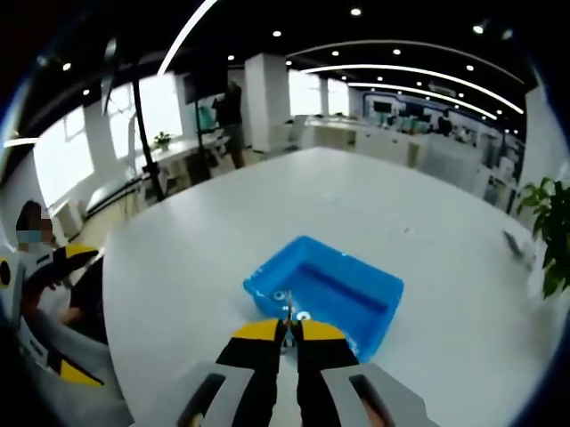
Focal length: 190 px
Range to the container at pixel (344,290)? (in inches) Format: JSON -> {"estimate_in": 10.2}
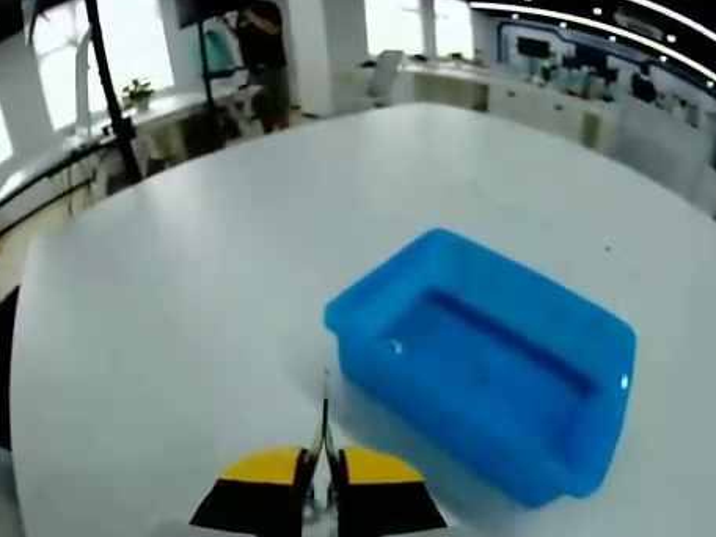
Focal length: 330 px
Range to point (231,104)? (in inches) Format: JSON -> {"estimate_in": 68.0}
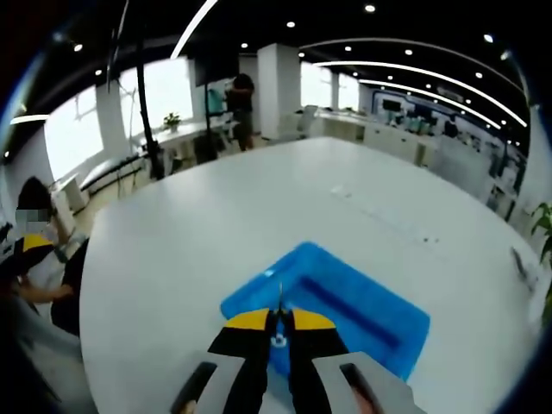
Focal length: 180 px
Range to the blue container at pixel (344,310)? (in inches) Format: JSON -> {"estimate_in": 7.2}
